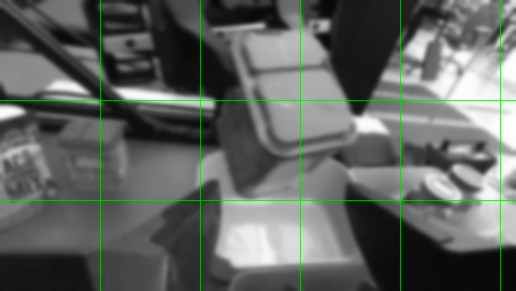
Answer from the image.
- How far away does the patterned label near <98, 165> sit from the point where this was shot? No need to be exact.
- 32 centimeters
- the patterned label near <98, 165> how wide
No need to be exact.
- 6 centimeters
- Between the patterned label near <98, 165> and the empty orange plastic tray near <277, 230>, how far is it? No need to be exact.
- 25 centimeters
